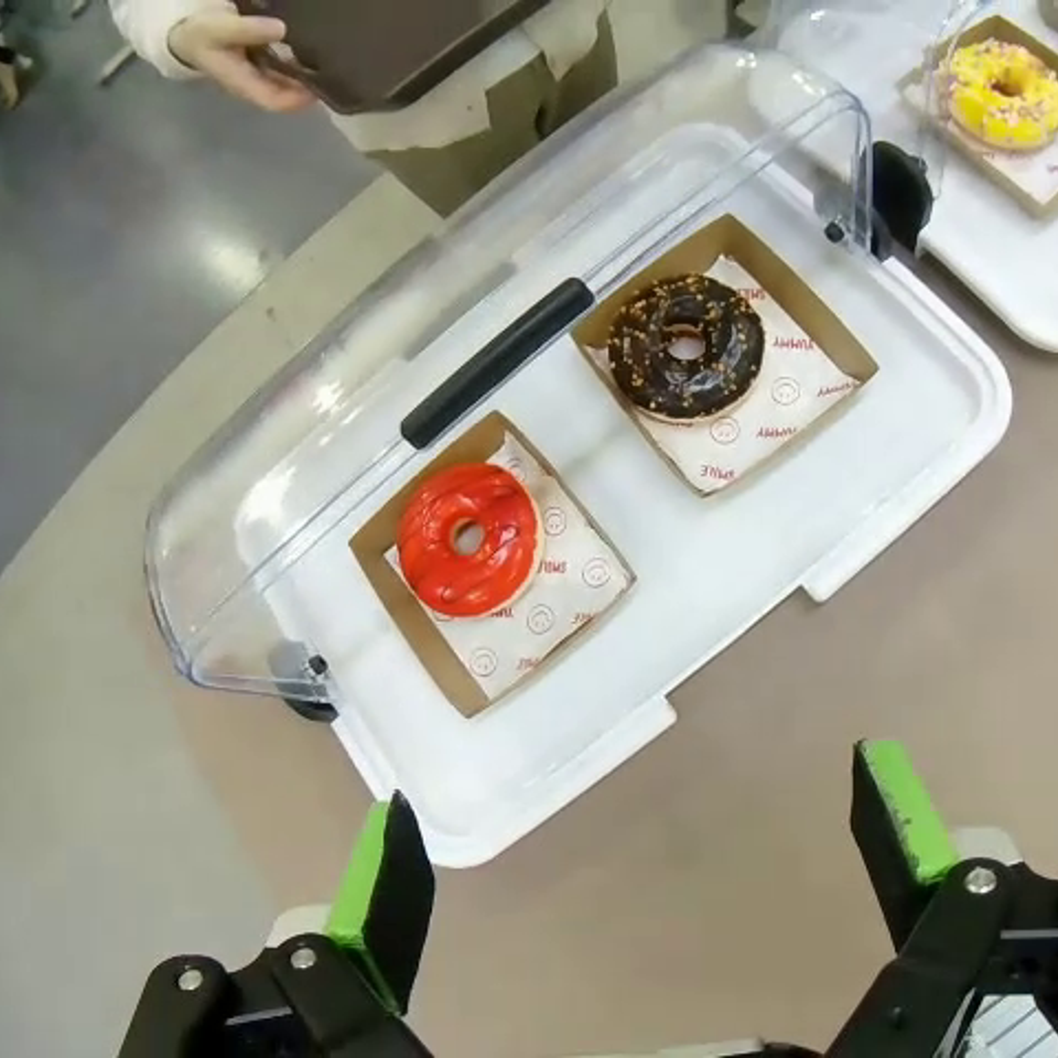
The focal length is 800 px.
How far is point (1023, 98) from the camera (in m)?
0.42
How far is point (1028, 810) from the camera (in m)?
0.38
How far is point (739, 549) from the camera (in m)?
0.44
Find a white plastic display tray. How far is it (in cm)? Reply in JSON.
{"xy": [715, 560], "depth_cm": 44.7}
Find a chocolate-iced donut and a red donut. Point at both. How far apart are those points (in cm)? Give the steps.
Chocolate-iced donut: pixel (684, 307), depth ≈ 45.3 cm
Red donut: pixel (455, 578), depth ≈ 45.2 cm
Offset in the image plane ≈ 20.7 cm
Depth offset = 45.3 - 45.2 = 0.1 cm
Distance = √(offset in the image plane² + depth offset²) = √(20.7² + 0.1²) = 20.7 cm
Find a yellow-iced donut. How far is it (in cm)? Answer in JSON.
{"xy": [1008, 100], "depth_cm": 42.0}
